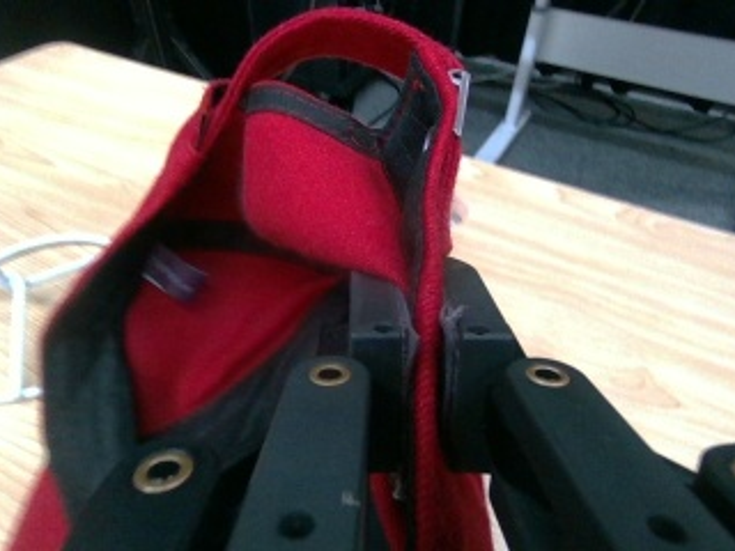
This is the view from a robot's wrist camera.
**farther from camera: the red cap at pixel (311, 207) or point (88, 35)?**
Point (88, 35).

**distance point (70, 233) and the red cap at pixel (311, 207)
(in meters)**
0.320 meters.

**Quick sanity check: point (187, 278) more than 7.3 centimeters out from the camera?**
Yep.

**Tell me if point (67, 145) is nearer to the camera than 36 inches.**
Yep.

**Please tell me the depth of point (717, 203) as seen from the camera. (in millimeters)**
1457 millimeters.

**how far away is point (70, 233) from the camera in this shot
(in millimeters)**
369 millimeters.

